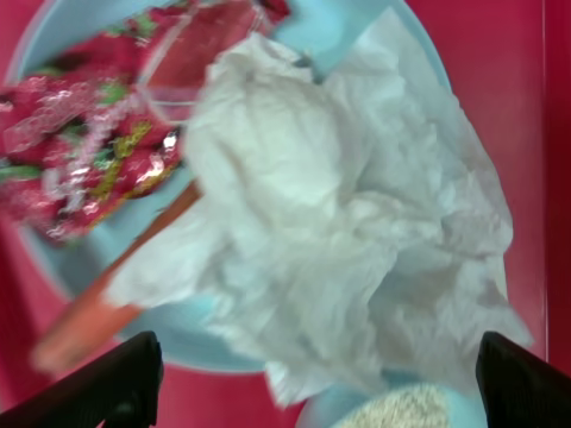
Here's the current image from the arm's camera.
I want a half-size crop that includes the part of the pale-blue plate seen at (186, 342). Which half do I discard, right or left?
Right

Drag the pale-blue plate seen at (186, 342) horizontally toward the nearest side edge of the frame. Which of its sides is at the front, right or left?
Left

